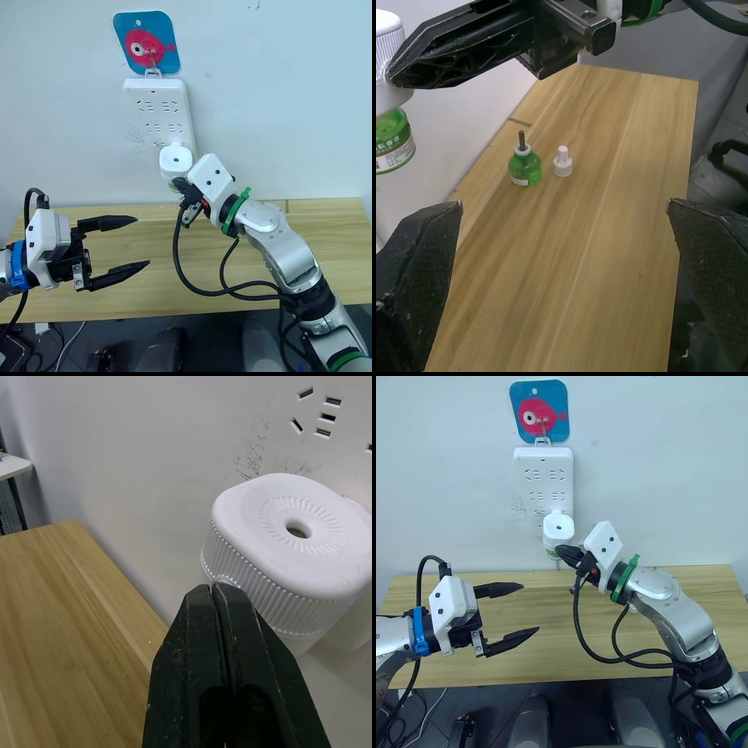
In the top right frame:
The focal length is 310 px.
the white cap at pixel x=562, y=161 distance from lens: 40.5 cm.
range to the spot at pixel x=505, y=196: 40.0 cm.
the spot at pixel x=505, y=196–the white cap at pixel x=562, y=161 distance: 8.9 cm.
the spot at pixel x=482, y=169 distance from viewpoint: 43.1 cm.
